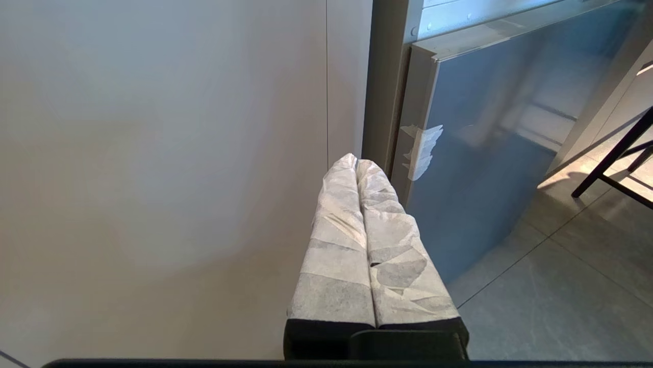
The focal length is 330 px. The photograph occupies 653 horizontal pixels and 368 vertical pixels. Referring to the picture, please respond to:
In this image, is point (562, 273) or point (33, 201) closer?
point (33, 201)

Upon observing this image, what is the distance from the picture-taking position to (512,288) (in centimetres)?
105.2

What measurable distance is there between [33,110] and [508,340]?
1.130m

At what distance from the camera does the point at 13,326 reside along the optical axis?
1.186 feet

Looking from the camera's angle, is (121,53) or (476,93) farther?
(476,93)

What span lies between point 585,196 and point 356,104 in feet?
4.470

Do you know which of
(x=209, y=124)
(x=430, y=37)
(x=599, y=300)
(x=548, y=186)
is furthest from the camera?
(x=548, y=186)

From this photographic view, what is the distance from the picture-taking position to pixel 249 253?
0.514 m

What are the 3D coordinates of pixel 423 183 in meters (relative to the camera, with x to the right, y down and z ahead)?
(0.156, -0.008, 0.538)

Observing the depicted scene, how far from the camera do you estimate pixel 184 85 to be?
1.020 ft

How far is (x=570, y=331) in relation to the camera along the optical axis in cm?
95.2

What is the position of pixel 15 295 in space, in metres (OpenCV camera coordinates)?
(-0.324, 0.112, 0.340)

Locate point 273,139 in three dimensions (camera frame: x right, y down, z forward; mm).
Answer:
(-66, -60, 410)

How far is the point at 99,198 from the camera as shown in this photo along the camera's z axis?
1.071 feet

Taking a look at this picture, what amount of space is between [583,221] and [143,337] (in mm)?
1471

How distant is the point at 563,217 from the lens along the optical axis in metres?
1.264

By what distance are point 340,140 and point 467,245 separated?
60.1 cm

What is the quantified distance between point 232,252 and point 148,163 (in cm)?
20.2

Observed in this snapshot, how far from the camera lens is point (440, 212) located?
653 mm

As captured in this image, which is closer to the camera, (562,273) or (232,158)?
(232,158)

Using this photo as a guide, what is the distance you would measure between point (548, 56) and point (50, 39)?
651 mm

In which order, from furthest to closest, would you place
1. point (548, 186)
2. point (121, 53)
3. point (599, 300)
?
point (548, 186), point (599, 300), point (121, 53)

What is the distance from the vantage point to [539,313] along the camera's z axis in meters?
0.994
